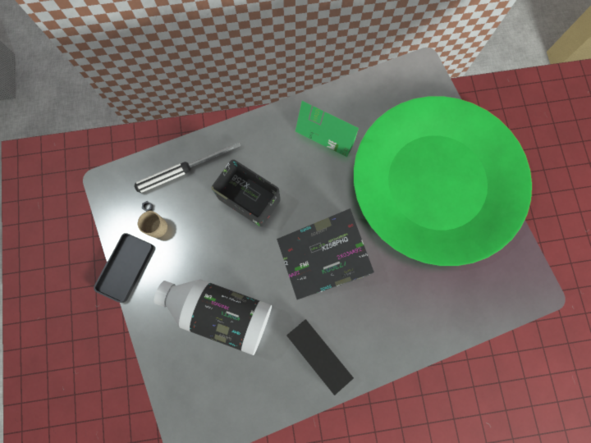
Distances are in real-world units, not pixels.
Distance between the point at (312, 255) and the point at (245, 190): 129 mm
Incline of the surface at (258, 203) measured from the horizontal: 0°
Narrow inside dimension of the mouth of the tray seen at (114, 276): 40 mm
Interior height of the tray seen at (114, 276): 8 mm
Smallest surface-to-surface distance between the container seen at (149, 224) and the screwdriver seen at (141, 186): 36 mm
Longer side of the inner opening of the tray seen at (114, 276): 81 mm
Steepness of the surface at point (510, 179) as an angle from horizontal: 24°
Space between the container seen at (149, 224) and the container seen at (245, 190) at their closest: 75 mm
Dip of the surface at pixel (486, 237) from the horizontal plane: 24°
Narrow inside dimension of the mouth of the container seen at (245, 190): 45 mm
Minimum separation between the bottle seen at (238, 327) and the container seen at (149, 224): 63 mm
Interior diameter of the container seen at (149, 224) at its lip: 27 mm
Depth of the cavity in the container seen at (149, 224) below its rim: 24 mm
